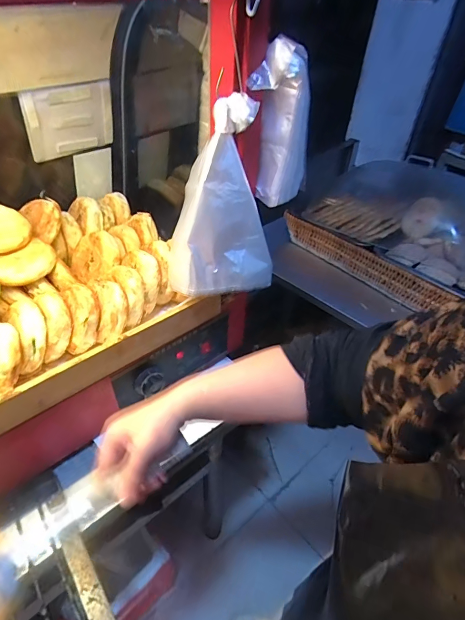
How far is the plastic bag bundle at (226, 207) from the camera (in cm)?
52.8
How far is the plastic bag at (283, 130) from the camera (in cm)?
50.0
